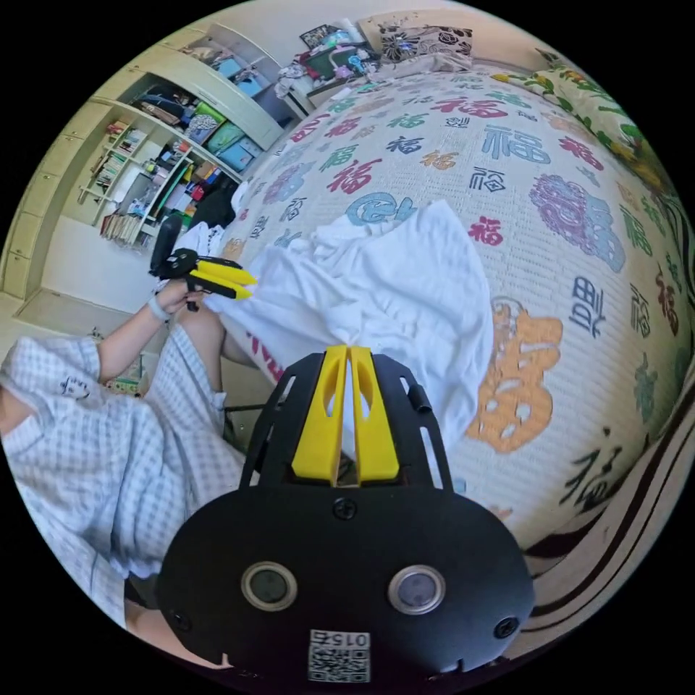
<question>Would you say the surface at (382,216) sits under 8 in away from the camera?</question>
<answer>No.</answer>
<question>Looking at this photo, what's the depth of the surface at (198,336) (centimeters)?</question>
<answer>55.9 cm.</answer>
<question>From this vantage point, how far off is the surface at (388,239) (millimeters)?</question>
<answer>324 mm.</answer>
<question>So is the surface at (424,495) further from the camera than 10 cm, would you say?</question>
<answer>No.</answer>
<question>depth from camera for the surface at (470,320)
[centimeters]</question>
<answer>24.8 cm.</answer>
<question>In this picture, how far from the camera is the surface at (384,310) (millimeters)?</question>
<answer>311 mm.</answer>
